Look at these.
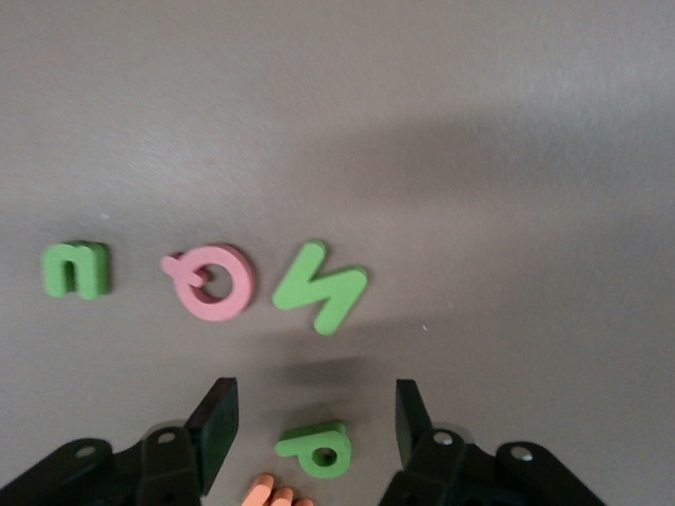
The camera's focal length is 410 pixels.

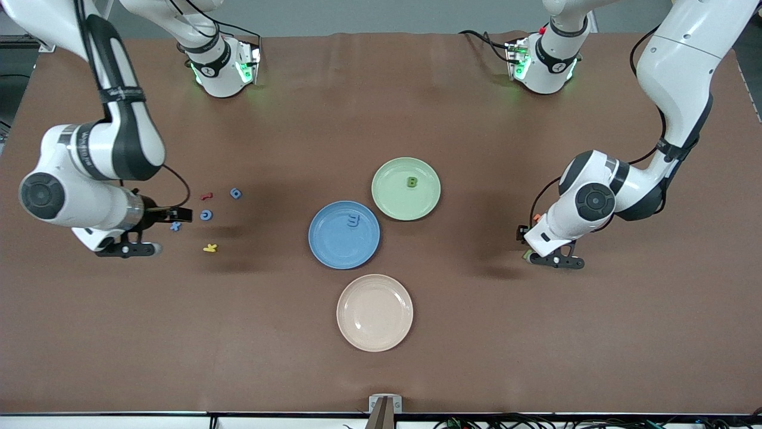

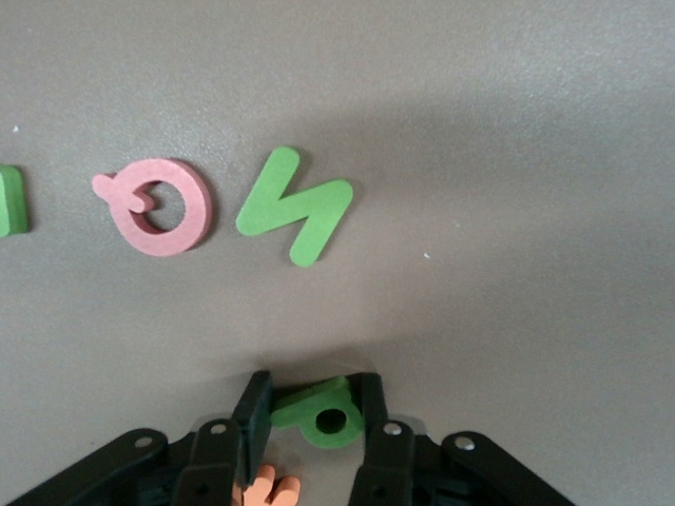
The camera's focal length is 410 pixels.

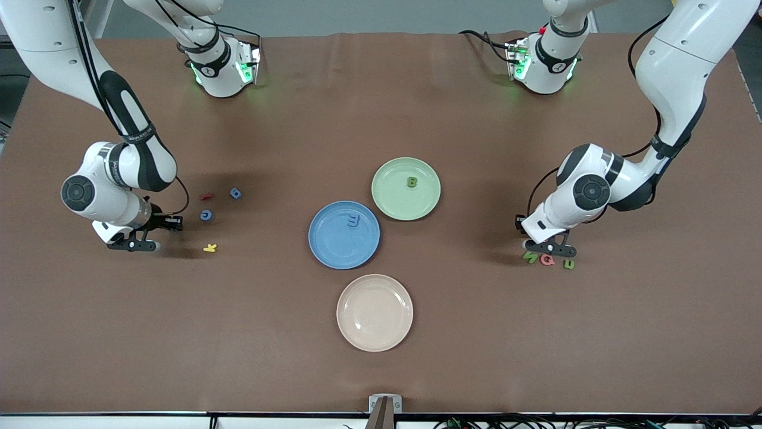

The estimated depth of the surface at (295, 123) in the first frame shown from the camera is 162 mm.
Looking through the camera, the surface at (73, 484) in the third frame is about 93 mm away.
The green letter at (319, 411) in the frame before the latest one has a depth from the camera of 150 mm.
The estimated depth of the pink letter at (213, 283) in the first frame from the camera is 178 mm.
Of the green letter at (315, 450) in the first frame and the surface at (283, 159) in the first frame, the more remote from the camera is the green letter at (315, 450) in the first frame.
